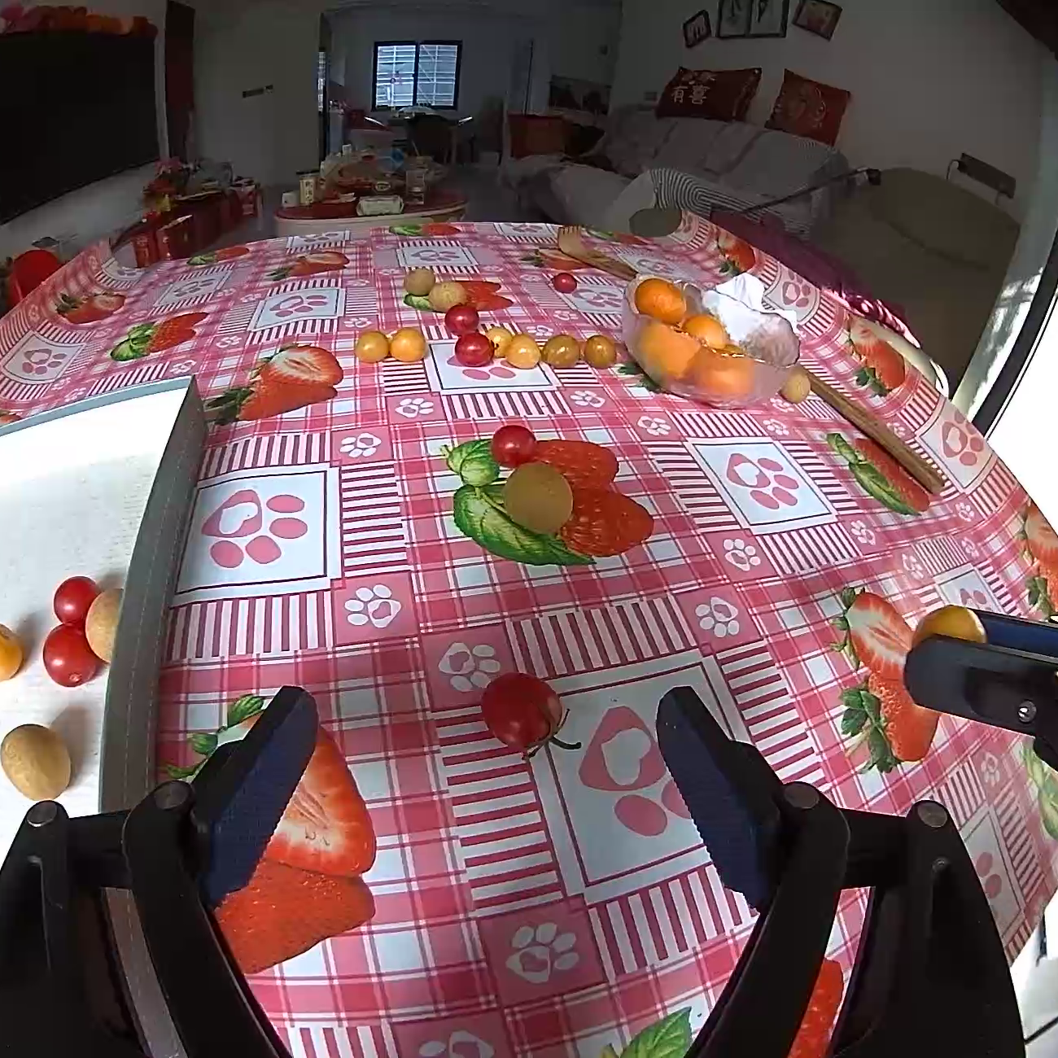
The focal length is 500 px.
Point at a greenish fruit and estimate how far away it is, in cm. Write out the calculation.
Location: (535, 498)
Opposite edges: (506, 480), (572, 514)
Size in the image = sqrt((572 - 506)^2 + (514 - 480)^2) = 74 px
Physical size: about 2.8 cm
Distance = focal length * physical size / size in the image = 500 * 2.8 / 74 = 18.9 cm
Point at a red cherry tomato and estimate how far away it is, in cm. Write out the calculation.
Location: (522, 715)
Opposite edges: (491, 732), (561, 702)
Size in the image = sqrt((561 - 491)^2 + (732 - 702)^2) = 76 px
Physical size: about 2.3 cm
Distance = focal length * physical size / size in the image = 500 * 2.3 / 76 = 15.1 cm
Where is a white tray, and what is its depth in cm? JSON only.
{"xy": [155, 570], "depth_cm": 15.1}
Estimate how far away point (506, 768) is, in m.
0.14
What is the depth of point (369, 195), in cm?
139.7
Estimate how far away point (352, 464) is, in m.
0.22
